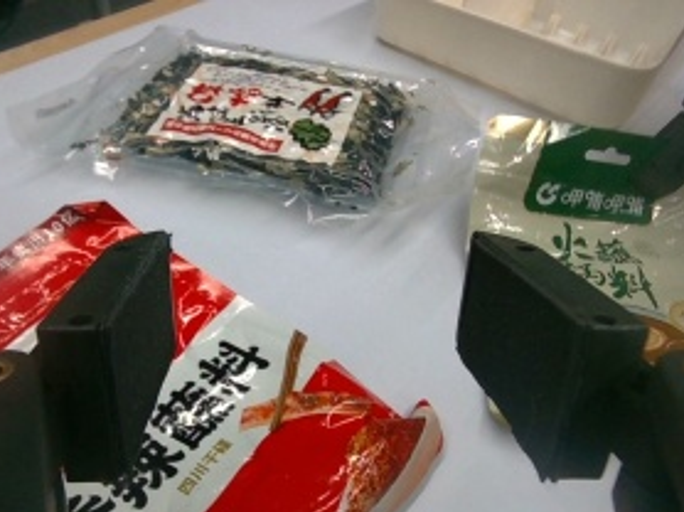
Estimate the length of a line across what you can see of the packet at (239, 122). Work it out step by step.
True span ≈ 26.2 cm
Opposite edges: (65, 87), (451, 166)
Apparent span = √((451 - 65)² + (166 - 87)²) = 394 px
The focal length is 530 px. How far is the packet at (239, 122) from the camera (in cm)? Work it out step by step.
Distance = focal length · true span / apparent span = 530 · 26.2 / 394 = 35.2 cm
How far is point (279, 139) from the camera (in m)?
0.326
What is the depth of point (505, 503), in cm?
20.4
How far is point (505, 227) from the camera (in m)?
0.298
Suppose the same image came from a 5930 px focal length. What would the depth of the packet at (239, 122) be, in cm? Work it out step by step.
Distance = focal length · true span / apparent span = 5930 · 26.2 / 394 = 394.3 cm
